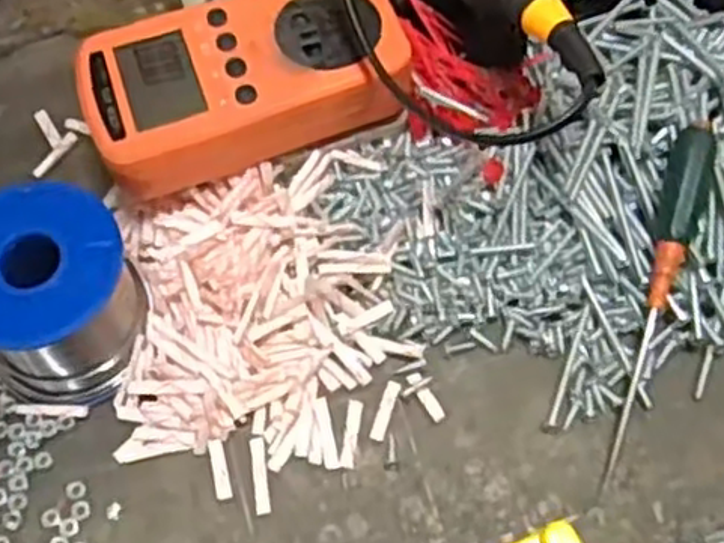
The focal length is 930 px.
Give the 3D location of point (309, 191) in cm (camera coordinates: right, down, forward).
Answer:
(-2.2, -3.3, 38.0)

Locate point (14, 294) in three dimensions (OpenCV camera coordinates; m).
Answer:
(-0.123, 0.008, 0.322)

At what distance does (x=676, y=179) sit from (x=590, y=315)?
63mm

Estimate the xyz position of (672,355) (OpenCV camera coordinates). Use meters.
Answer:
(0.122, 0.033, 0.374)

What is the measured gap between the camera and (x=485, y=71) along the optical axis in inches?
15.62

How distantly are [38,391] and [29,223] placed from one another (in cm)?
7.5

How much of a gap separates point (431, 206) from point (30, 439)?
0.18 metres

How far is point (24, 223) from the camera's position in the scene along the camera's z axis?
1.088 ft

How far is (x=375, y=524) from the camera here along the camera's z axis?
0.35m

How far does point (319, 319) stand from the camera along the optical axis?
37.0 centimetres

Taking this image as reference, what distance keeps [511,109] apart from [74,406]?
21.6cm

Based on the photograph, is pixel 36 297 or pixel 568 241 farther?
pixel 568 241

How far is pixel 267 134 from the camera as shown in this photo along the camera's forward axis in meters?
0.36

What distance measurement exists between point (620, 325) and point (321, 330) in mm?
119

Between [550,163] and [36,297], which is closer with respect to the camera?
[36,297]

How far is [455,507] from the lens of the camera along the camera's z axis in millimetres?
350

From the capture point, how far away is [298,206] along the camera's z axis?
14.85 inches

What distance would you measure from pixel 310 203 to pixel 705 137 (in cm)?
15.7

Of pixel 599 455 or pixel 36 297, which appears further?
pixel 599 455

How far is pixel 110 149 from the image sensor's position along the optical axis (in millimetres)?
345

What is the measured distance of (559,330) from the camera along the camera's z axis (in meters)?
0.38
